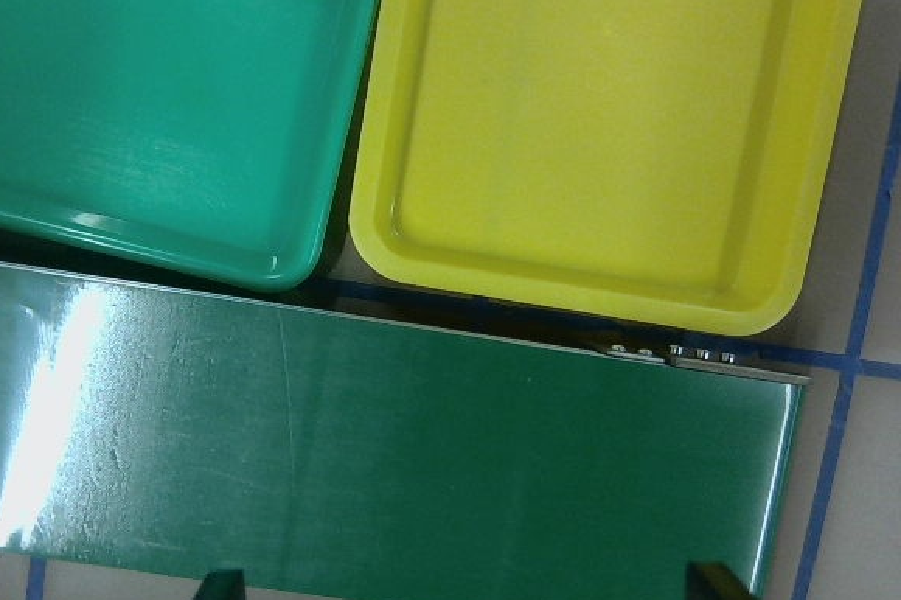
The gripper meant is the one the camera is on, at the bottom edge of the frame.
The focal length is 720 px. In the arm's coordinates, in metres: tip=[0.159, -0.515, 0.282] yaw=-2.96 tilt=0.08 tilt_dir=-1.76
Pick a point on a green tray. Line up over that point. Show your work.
Green tray: pixel (143, 104)
Where the gripper would land: (419, 419)
Error right in the picture ≈ -0.155 m
Error up in the picture ≈ 0.181 m
Picture right, in the arm's axes = (cos(yaw), sin(yaw)) = (cos(-2.96), sin(-2.96)) = (-0.984, -0.181)
Picture up, in the arm's axes = (-sin(yaw), cos(yaw)) = (0.181, -0.984)
Move = error right * picture right + error up * picture up = -0.155 * (-0.984, -0.181) + 0.181 * (0.181, -0.984) = (0.185, -0.150) m
New position = tip + move = (0.159, -0.515) + (0.185, -0.150) = (0.344, -0.665) m
Length of the move = sqrt(0.185^2 + (-0.150)^2) = 0.238 m
Lined up to begin with (within 0.02 m)? 0.238 >= 0.02, so no
